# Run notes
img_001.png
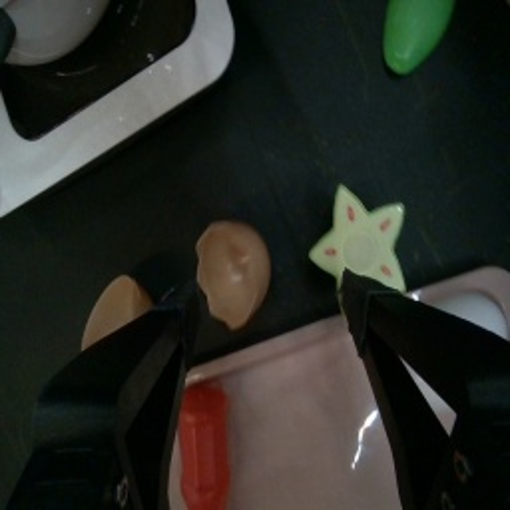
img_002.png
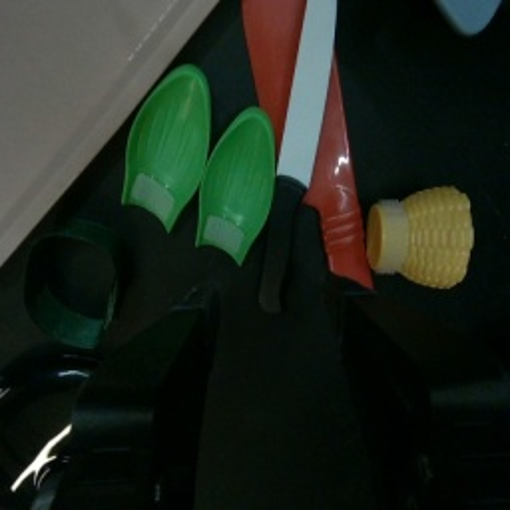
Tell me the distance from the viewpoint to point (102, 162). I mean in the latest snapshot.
about 145 mm
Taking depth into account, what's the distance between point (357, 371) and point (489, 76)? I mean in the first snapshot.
about 182 mm
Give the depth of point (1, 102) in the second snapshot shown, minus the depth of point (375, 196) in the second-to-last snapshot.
-85 mm
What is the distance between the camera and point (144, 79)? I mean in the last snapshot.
about 138 mm
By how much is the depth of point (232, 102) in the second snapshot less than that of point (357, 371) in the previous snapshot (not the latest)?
69 mm
